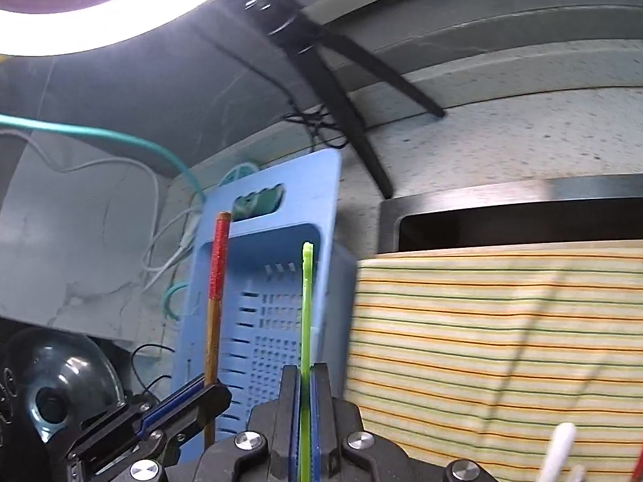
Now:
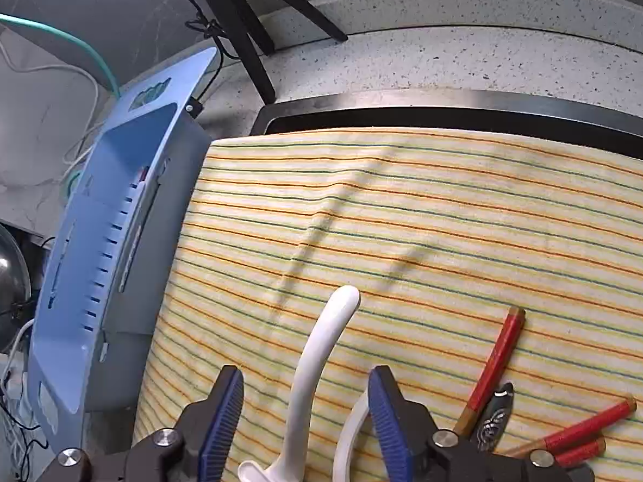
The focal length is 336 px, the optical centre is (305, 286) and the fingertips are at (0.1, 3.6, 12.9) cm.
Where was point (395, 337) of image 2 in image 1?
[584, 440]
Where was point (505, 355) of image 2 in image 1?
out of view
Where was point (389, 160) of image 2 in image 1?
[560, 285]
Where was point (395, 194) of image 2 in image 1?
[570, 318]
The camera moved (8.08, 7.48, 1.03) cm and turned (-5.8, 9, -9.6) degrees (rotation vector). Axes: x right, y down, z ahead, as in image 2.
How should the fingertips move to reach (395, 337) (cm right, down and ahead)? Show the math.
In image 1: (584, 440)
Lens distortion: too large to triangulate
Depth: about 15.0 cm
Right of the camera: about 4.2 cm
Down from the camera: about 2.4 cm
From the fingertips = (right, down, depth) - fingertips = (4.2, 2.4, 15.0) - (0.1, 3.6, 12.9) = (4.1, -1.2, 2.1) cm
Would the fingertips close on that exact spot? no
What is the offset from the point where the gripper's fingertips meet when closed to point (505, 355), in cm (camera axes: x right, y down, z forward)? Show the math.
In image 1: out of view, so can't triangulate
Depth: about 11.9 cm
Right of the camera: about 8.3 cm
Down from the camera: about 2.9 cm
From the fingertips = (right, down, depth) - fingertips = (8.3, 2.9, 11.9) - (0.1, 3.6, 12.9) = (8.2, -0.7, -1.0) cm
Would the fingertips close on that exact spot? no
